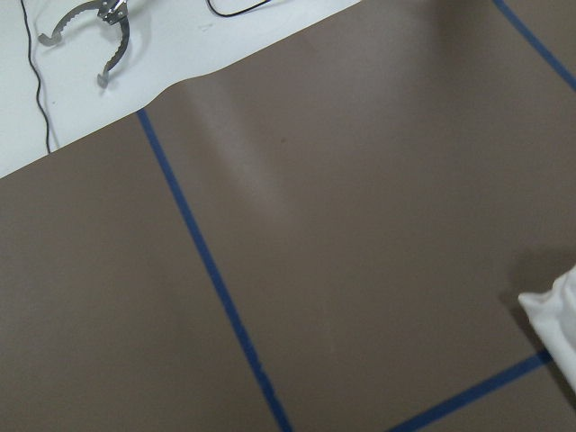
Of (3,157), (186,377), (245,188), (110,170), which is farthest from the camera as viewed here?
(3,157)

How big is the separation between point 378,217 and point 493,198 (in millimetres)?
104

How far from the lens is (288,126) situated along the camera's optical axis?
43.1 cm

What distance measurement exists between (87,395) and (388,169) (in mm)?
344

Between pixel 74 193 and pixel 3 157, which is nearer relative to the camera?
pixel 74 193

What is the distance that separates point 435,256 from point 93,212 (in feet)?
1.108

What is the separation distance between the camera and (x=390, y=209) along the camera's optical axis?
1.274ft

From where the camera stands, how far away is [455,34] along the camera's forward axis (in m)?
0.439

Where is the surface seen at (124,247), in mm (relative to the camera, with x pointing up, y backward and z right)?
(-28, -413, -162)

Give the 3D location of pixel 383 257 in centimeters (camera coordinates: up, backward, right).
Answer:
(-3.5, -37.5, 8.5)

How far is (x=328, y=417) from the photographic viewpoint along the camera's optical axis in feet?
1.120

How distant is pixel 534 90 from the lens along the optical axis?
1.336ft

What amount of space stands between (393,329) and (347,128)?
19.9 centimetres

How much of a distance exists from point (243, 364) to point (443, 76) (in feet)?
1.115

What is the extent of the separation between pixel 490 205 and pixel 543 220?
0.045 metres

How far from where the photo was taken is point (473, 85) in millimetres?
418

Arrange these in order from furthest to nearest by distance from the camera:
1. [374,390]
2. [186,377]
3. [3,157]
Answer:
[3,157] → [186,377] → [374,390]

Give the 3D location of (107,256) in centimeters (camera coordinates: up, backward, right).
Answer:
(-3.8, -41.2, -17.8)

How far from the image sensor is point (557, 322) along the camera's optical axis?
33.7 cm

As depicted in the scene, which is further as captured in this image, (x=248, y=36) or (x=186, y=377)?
(x=248, y=36)

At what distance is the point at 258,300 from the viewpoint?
0.378 metres

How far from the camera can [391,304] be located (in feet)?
1.184

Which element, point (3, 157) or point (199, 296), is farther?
point (3, 157)
